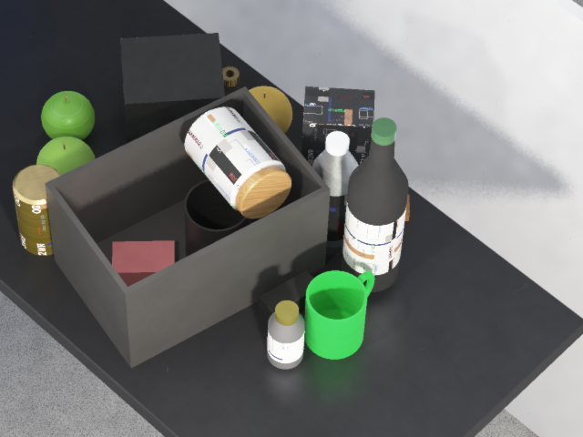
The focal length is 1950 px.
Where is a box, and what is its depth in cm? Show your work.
Position in the image: (168, 78)
Edge pixels: (124, 90), (223, 84)
Size in pixels = √((223 − 124)² + (90 − 84)²) = 99 px
True size ≈ 13.6 cm
Distance from the camera = focal length × true size ÷ size in pixels = 1950 × 13.6 ÷ 99 = 267.9 cm
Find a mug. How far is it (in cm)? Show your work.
Position in the image: (336, 313)
Edge pixels: (334, 359), (341, 272)
Size in pixels = √((341 − 334)² + (359 − 272)²) = 87 px
True size ≈ 11.4 cm
Distance from the camera = focal length × true size ÷ size in pixels = 1950 × 11.4 ÷ 87 = 255.5 cm
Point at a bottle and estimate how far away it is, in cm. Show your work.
Position in the image: (376, 210)
Edge pixels: (347, 201), (406, 208)
Size in pixels = √((406 − 347)² + (208 − 201)²) = 59 px
True size ≈ 7.5 cm
Distance from the camera = focal length × true size ÷ size in pixels = 1950 × 7.5 ÷ 59 = 247.9 cm
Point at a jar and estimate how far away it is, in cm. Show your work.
Position in the image: (238, 162)
Edge pixels: (199, 118), (277, 207)
Size in pixels = √((277 − 199)² + (207 − 118)²) = 118 px
True size ≈ 15.2 cm
Distance from the camera = focal length × true size ÷ size in pixels = 1950 × 15.2 ÷ 118 = 251.2 cm
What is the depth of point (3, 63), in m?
2.793
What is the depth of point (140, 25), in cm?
284.2
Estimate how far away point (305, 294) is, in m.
2.525
